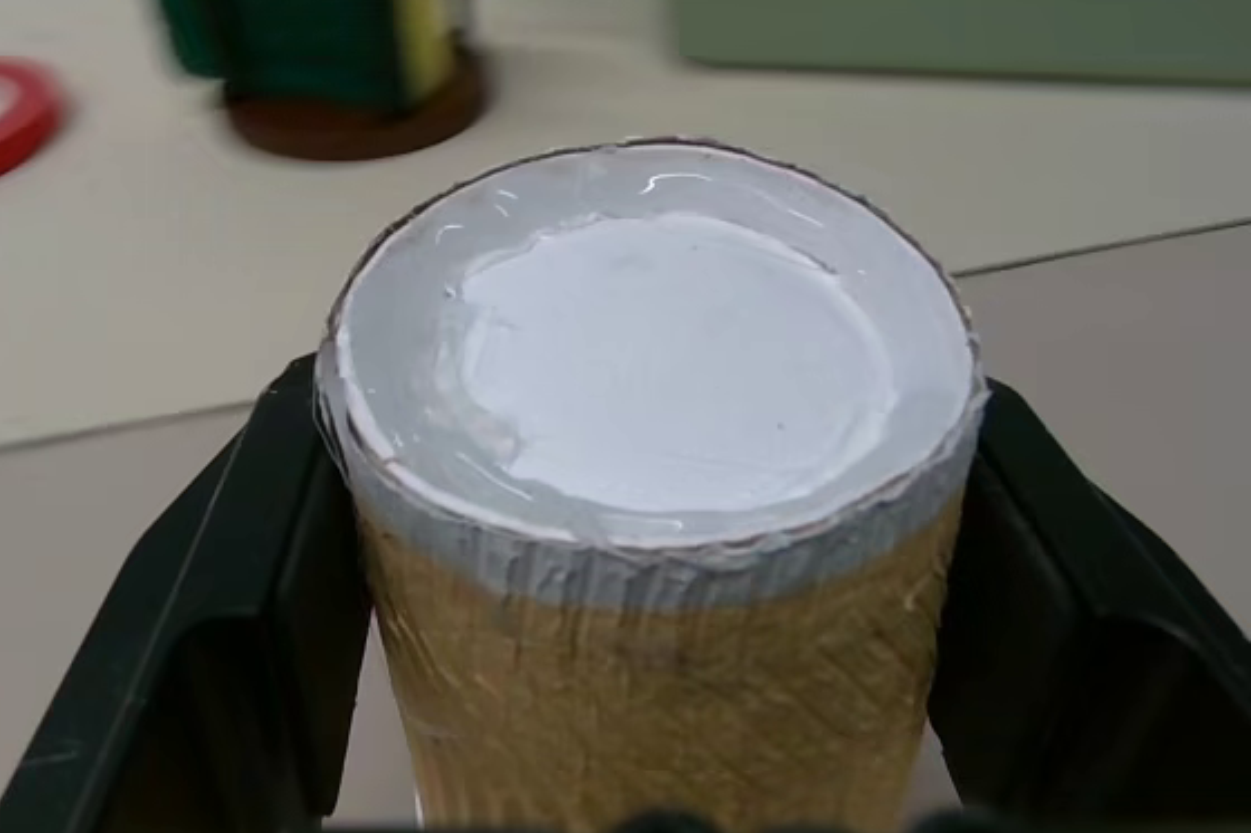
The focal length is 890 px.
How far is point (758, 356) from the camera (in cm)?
7.1
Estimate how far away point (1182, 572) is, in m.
0.061
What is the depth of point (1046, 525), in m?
0.062
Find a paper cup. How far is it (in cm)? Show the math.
Location: (653, 389)
Edge pixels: (352, 489), (962, 485)
Size in pixels = √((962 − 352)² + (489 − 485)²) = 610 px
Physical size ≈ 4.5 cm
Distance from the camera = focal length × physical size ÷ size in pixels = 890 × 4.5 ÷ 610 = 6.6 cm
